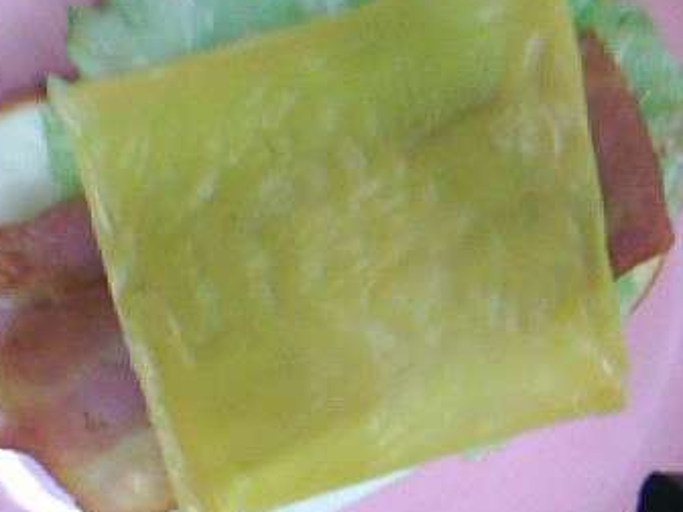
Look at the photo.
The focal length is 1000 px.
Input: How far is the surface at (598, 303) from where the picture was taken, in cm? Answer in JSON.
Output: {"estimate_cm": 17.5}
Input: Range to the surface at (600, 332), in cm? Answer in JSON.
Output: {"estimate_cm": 17.6}
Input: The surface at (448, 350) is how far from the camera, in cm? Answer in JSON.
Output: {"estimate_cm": 17.2}
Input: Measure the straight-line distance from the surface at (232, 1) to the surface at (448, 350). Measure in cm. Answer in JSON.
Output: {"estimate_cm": 7.0}
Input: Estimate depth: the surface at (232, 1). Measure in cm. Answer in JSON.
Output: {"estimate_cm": 17.4}
